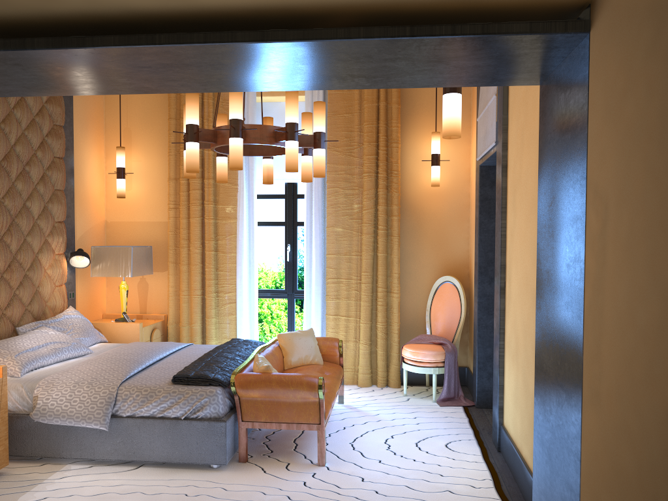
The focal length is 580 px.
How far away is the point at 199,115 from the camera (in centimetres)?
595

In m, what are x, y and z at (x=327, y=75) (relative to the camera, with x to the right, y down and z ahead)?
(-0.02, -0.69, 2.15)

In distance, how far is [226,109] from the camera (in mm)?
5958

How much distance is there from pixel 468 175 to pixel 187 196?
290 cm

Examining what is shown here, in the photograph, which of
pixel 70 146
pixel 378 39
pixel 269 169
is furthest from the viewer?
pixel 70 146

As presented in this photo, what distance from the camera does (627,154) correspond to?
4.65ft

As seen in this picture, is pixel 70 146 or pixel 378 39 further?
pixel 70 146

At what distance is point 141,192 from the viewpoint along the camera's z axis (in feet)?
20.5

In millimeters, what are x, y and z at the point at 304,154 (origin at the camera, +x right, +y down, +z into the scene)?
(-224, -835, 4456)

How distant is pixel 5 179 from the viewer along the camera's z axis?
4.52 m

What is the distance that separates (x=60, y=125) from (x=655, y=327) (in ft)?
17.6

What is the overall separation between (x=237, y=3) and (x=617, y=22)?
105 cm

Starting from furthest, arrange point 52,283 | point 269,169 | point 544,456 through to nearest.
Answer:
point 52,283 > point 269,169 > point 544,456

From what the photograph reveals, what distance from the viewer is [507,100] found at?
4015 millimetres

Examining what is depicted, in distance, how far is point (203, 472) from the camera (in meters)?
3.70

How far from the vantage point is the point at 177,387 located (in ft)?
12.4

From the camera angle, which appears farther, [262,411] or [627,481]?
[262,411]

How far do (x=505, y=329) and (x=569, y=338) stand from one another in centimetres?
223

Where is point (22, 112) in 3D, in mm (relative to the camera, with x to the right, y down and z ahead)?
(-2548, -1228, 4731)

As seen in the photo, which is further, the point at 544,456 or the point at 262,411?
the point at 262,411

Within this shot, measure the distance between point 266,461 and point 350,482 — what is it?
2.11 ft

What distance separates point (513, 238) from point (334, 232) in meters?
2.39

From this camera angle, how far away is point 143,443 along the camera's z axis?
12.3 ft
